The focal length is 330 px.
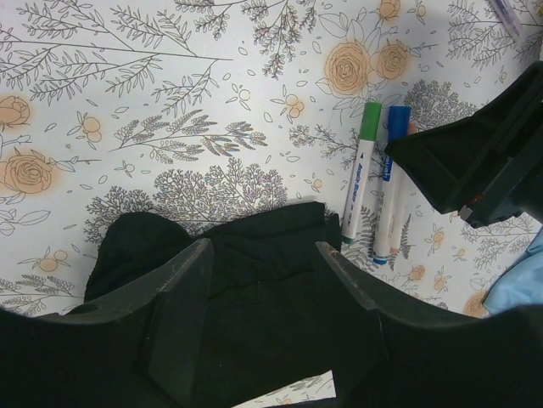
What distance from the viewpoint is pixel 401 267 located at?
0.340m

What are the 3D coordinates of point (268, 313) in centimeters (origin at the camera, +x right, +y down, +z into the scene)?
(0.3, 9.1, 28.7)

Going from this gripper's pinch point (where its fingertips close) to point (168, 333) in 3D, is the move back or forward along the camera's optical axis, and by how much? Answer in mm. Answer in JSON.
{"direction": "back", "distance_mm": 62}

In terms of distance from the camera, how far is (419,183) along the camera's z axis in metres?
0.250

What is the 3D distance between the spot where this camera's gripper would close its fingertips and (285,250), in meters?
0.125

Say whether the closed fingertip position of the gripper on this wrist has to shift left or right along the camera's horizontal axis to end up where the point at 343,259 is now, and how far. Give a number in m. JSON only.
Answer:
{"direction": "right", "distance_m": 0.029}

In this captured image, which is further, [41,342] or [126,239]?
[126,239]

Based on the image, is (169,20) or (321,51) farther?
(321,51)

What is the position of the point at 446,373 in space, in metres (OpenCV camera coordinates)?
(0.026, 0.024, 0.047)

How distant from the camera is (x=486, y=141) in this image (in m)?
0.205

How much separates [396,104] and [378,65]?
37 millimetres

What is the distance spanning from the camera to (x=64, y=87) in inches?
8.20

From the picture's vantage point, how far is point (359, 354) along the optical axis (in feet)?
0.257

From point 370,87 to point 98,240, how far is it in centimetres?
24.2

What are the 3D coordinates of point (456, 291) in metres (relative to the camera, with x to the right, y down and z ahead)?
(0.219, 0.097, 0.378)

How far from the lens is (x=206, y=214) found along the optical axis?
0.262 meters

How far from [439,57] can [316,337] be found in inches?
10.64

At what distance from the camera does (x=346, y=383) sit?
0.299 ft

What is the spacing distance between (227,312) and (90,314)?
0.217m

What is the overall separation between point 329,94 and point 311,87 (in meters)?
0.017

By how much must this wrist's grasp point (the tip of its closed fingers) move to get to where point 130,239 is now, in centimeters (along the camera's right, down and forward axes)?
(-9.0, 0.4, 7.6)

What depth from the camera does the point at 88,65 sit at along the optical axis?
0.684ft

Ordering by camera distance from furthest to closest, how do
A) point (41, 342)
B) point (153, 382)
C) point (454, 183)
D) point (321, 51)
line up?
point (321, 51) > point (454, 183) > point (153, 382) > point (41, 342)

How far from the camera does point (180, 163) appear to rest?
0.244 m

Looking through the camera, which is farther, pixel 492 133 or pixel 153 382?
pixel 492 133

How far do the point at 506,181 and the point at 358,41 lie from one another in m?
0.146

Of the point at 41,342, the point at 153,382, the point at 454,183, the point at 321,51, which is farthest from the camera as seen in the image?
the point at 321,51
